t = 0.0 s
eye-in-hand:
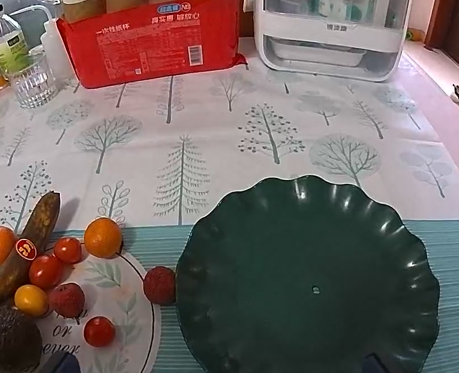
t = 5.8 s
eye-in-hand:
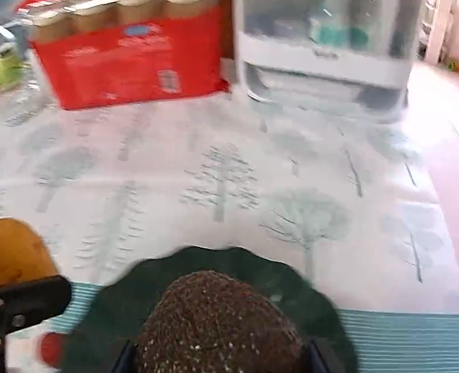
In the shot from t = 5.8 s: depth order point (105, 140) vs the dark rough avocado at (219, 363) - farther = point (105, 140)
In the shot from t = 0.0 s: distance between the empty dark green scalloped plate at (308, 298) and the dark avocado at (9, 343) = 0.264 m
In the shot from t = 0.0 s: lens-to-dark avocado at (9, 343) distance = 0.215 m
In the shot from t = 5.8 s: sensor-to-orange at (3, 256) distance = 0.122 m
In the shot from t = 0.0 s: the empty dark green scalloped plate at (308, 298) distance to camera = 0.289 m
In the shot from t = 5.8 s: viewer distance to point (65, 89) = 0.516 m
